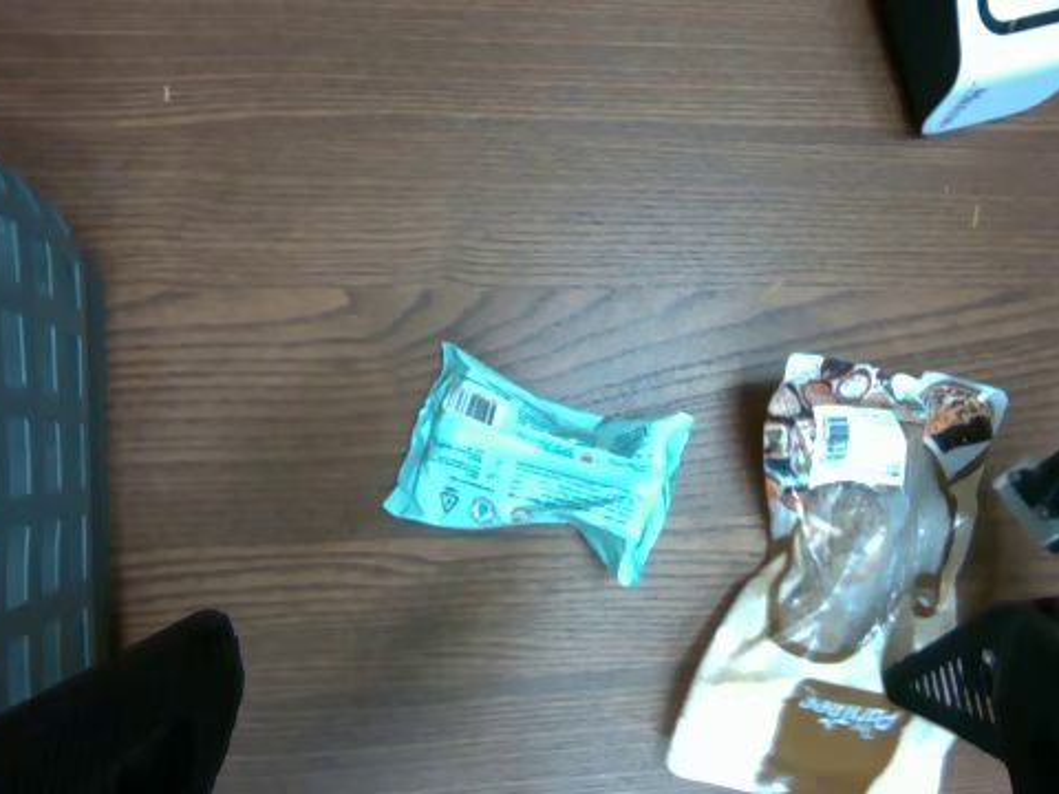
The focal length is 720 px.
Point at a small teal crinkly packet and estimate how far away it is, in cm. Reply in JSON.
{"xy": [519, 462], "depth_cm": 32.7}
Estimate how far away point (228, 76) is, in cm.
35.0
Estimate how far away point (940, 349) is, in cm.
39.9
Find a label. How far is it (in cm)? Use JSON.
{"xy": [861, 444], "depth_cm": 35.5}
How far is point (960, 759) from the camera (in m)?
0.385
